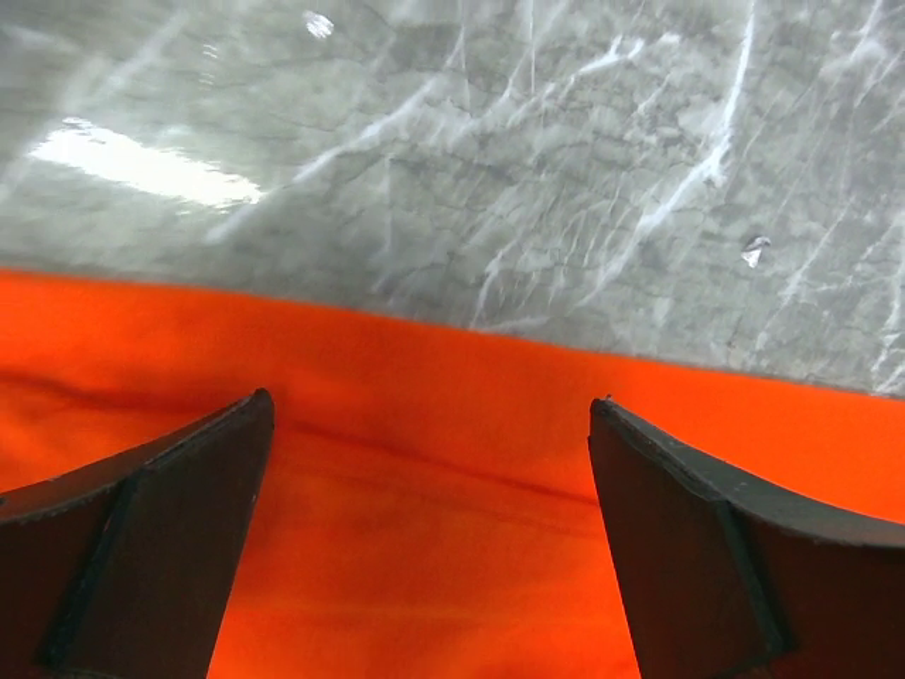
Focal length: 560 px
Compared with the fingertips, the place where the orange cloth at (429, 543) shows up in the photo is lower.
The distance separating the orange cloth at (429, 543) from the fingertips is 2.7 inches.
